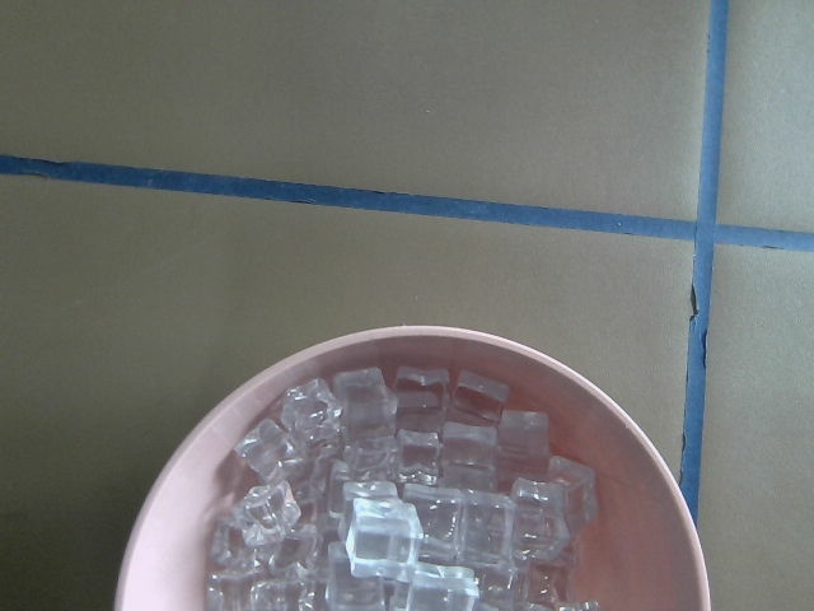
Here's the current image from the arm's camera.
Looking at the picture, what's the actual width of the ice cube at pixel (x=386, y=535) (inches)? 1.1 in
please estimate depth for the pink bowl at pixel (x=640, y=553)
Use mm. 235 mm
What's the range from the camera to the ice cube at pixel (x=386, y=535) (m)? 0.225 m
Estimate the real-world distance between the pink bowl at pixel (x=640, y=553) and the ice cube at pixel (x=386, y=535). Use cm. 10.2 cm
